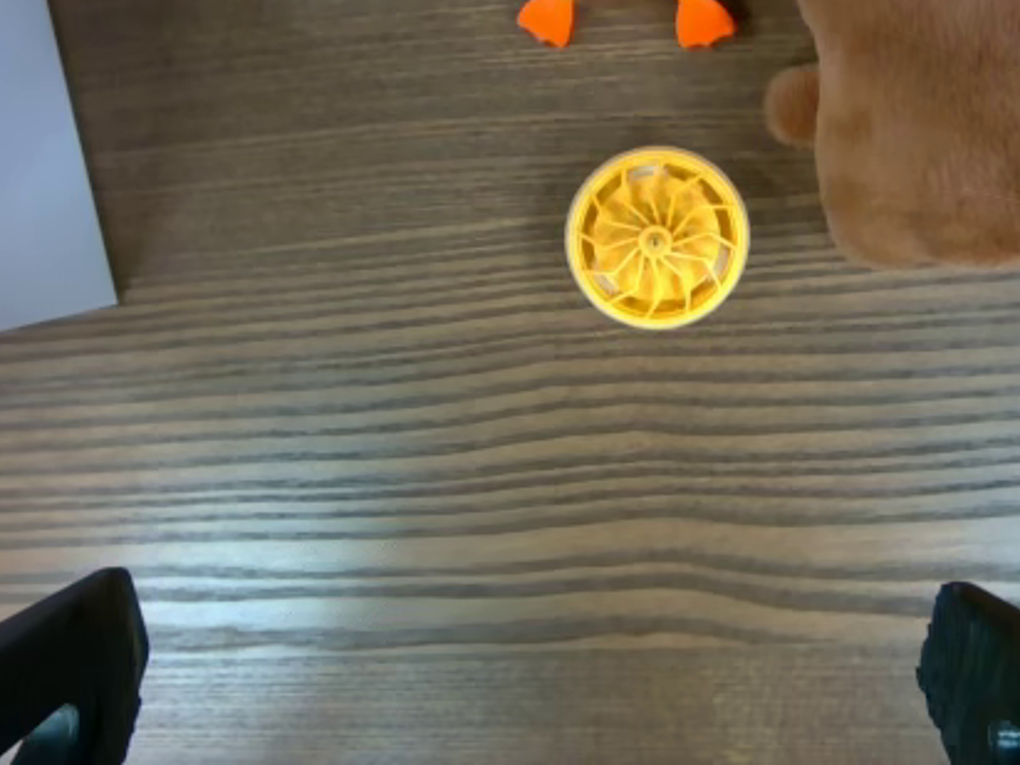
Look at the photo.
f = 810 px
Is the small yellow disc narrow enough for a 0.1m grip?
[1] No
[2] Yes
2
Which side of the image would the brown plush move toward on its way to the small yellow disc, the left or the right?
[1] left
[2] right
1
Relative to the photo, should the brown plush be pushed down or up so it arrives at the small yellow disc?
[1] down
[2] up
1
